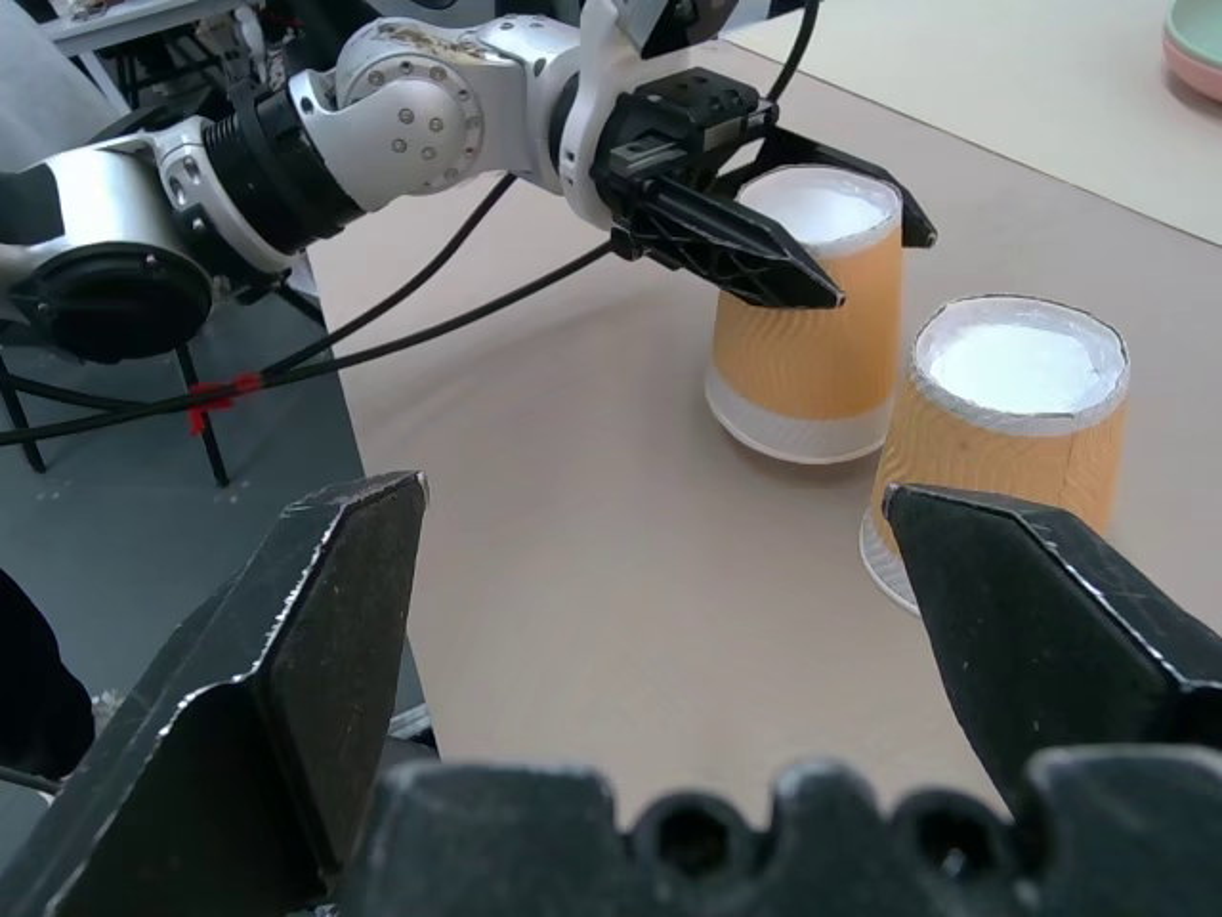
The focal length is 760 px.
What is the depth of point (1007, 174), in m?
0.427
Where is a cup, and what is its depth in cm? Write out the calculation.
Pixel: (799, 383)
Edge pixels: (788, 459), (835, 168)
Size in the image = sqrt((835 - 788)^2 + (459 - 168)^2) = 295 px
Physical size: about 10.3 cm
Depth = focal length * physical size / size in the image = 760 * 10.3 / 295 = 26.5 cm
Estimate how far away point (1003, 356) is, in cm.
20.5
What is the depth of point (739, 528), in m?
0.278
